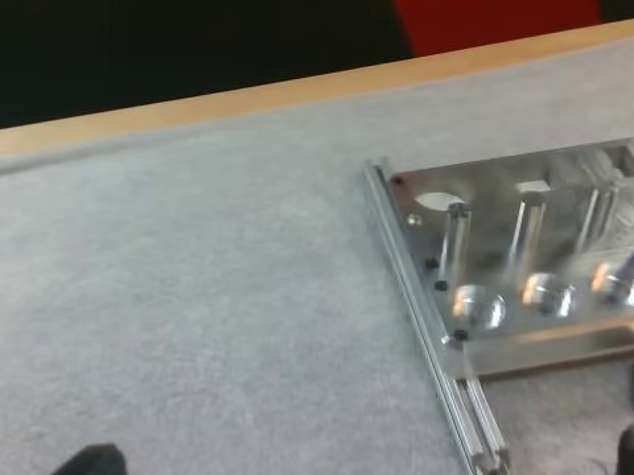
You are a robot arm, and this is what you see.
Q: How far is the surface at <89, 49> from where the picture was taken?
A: 109.0 centimetres
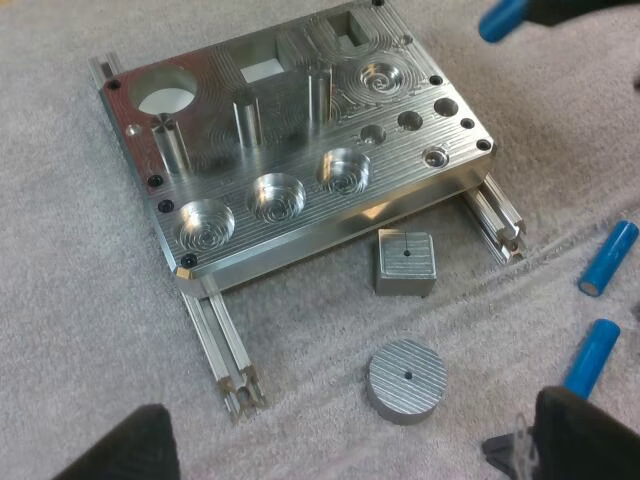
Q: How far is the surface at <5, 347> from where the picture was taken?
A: 41.5 centimetres
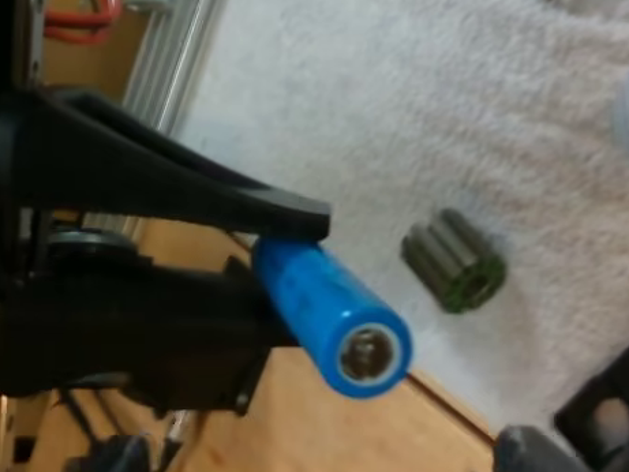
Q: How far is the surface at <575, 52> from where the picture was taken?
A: 42.1 centimetres
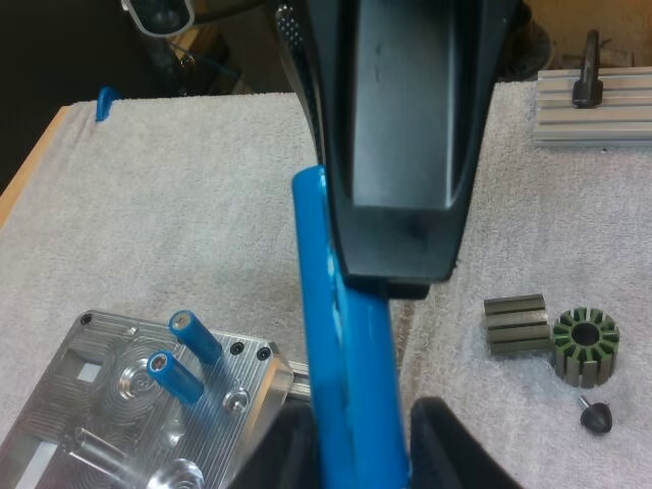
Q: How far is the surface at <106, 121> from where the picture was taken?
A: 75.5 centimetres
